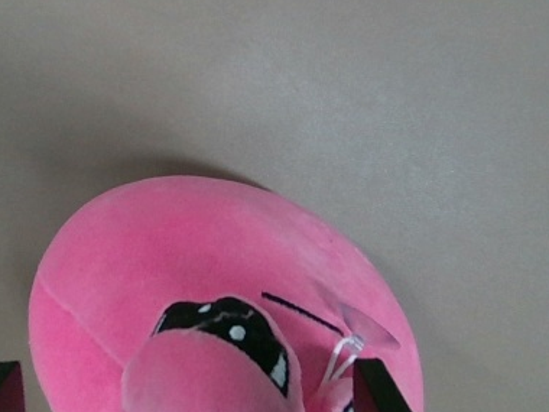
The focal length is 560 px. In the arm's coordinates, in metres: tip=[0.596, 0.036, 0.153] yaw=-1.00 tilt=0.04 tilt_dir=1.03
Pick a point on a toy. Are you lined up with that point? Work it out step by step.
Toy: at (204, 315)
Going straight down, the gripper lands at: (189, 370)
Offset right in the image ≈ 0.005 m
Offset up in the image ≈ 0.019 m
Image right, in the arm's axes = (cos(yaw), sin(yaw)) = (cos(-1.00), sin(-1.00)) = (0.540, -0.841)
Image up, in the arm's axes = (-sin(yaw), cos(yaw)) = (0.841, 0.540)
Move = offset right * image right + offset up * image up = 0.005 * (0.540, -0.841) + 0.019 * (0.841, 0.540) = (0.019, 0.006) m
New position = tip + move = (0.596, 0.036) + (0.019, 0.006) = (0.615, 0.042) m
Length of the move = sqrt(0.019^2 + 0.006^2) = 0.01992 m
Lined up (within 0.02 m)? 0.01992 < 0.02, so yes
